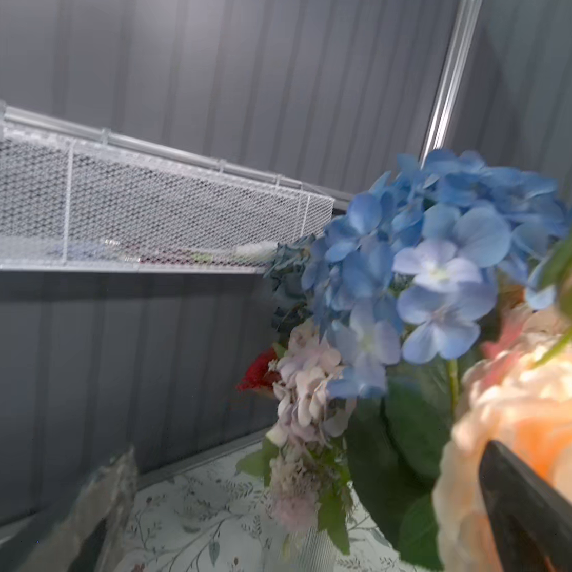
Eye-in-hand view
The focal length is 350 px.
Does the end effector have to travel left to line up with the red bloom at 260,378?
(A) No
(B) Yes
B
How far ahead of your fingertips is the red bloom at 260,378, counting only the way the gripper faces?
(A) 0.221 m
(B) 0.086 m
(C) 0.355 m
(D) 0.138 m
A
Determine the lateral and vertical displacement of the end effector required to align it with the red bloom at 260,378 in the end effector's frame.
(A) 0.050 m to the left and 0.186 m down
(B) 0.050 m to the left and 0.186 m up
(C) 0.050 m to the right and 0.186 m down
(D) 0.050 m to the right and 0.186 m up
A
